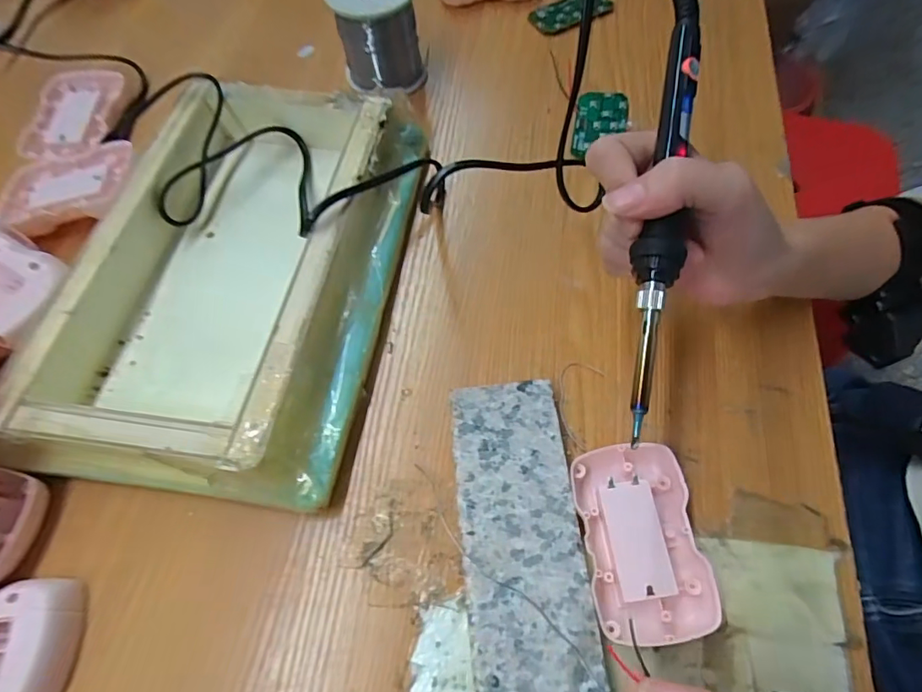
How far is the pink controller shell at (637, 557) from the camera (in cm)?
24.2
